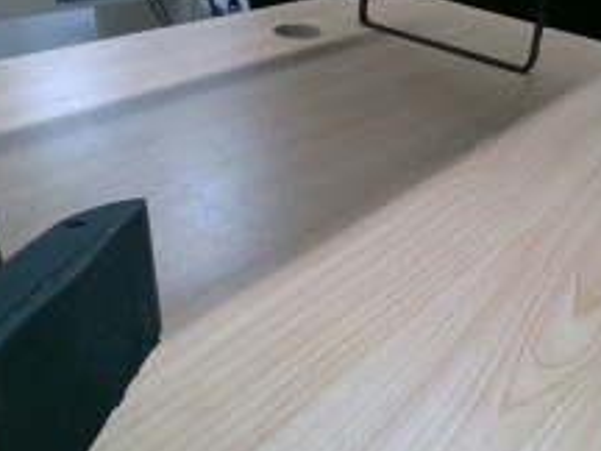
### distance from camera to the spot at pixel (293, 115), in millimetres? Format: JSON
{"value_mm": 542}

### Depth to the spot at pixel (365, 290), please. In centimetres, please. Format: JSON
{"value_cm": 34.3}

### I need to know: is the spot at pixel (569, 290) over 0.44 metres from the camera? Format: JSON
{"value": false}

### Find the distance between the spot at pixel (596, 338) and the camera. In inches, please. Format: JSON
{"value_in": 12.2}

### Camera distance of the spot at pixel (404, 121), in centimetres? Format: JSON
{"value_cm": 54.3}

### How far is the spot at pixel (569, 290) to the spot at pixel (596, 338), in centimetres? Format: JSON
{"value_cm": 4.0}

